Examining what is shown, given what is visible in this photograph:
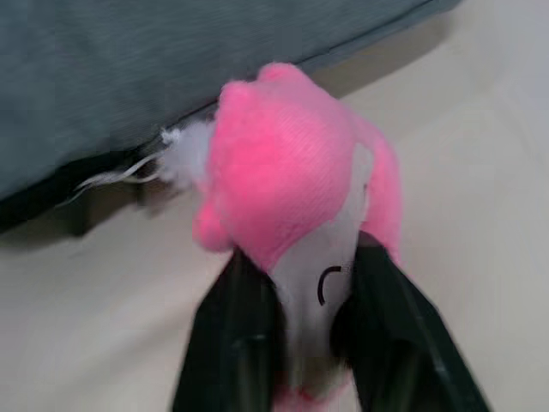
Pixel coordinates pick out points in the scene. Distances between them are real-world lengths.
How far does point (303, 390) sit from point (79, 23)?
118 mm

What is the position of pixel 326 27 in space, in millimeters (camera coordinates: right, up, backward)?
(20, 68, -127)

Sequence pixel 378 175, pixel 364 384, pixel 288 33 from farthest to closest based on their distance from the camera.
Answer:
pixel 288 33, pixel 378 175, pixel 364 384

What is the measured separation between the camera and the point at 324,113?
0.071 metres

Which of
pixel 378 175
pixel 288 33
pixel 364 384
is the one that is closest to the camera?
pixel 364 384

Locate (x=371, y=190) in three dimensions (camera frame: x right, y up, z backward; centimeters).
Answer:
(2.5, 0.4, -8.7)

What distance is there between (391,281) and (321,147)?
2.9 centimetres

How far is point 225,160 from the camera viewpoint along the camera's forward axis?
0.069 meters

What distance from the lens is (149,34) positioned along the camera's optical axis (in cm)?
10.4

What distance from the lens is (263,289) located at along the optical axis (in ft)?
0.208

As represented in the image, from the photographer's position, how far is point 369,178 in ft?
0.275

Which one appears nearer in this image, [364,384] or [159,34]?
[364,384]

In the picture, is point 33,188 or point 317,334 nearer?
point 317,334

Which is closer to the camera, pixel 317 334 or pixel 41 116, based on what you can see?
pixel 317 334

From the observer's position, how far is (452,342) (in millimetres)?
61

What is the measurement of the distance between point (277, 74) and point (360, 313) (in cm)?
6.1

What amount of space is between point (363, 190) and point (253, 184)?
1.04 inches

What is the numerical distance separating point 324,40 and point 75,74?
88mm

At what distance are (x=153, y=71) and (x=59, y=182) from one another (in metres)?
0.047

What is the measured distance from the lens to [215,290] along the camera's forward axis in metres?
0.062

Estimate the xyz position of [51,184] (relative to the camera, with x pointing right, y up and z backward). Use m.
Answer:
(-0.071, 0.007, -0.107)

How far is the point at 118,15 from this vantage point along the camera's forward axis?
10.3 cm

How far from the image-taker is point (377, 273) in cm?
6.6
